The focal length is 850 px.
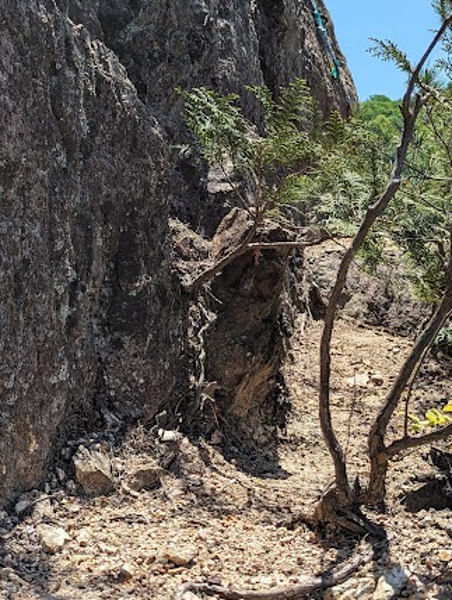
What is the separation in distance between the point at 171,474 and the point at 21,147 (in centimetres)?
182

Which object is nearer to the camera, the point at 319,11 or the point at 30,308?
the point at 30,308

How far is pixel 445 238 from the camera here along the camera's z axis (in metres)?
4.69

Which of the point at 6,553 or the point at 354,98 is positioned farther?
the point at 354,98

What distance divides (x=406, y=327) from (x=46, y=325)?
5230 millimetres

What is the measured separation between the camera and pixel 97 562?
140 inches

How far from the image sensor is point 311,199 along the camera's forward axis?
17.8 ft

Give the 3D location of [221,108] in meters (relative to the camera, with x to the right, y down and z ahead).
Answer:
(-0.03, -1.18, 5.14)

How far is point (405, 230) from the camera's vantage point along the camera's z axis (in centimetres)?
547

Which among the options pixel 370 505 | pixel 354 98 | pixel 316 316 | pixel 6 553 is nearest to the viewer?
pixel 6 553

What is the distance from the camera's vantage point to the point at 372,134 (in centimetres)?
582

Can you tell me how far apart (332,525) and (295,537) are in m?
0.18

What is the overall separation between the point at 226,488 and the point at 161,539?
779 millimetres

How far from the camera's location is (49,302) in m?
3.95

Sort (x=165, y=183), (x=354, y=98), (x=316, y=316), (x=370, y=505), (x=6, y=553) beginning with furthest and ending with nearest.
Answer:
(x=354, y=98) > (x=316, y=316) > (x=165, y=183) > (x=370, y=505) > (x=6, y=553)

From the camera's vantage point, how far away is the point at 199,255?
5.50 m

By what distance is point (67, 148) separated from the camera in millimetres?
4191

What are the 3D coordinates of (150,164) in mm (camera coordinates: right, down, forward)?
(-443, -794, 4907)

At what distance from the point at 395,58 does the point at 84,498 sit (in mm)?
2531

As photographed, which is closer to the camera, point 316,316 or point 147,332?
point 147,332

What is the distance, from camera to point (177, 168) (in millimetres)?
5714

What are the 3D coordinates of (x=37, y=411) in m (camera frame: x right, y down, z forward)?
(-0.83, 0.48, 3.83)

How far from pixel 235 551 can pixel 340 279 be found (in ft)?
4.15
